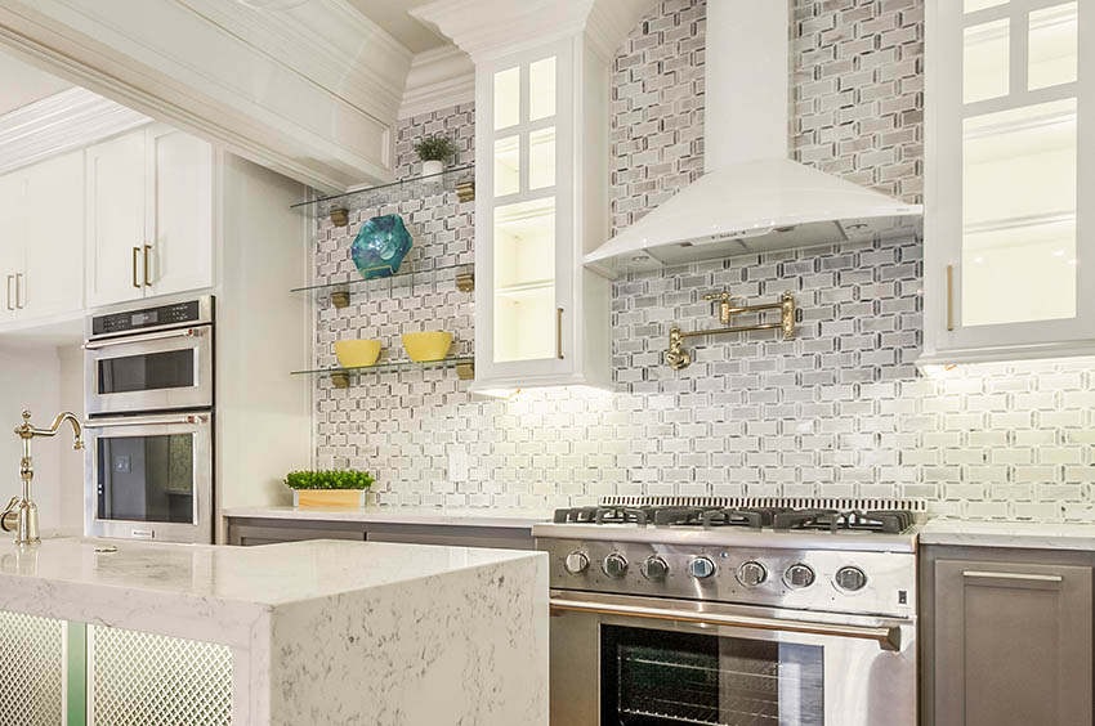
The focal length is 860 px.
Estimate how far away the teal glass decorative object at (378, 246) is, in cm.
366.4
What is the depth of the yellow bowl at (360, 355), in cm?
375.6
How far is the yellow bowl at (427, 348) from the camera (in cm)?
357.2
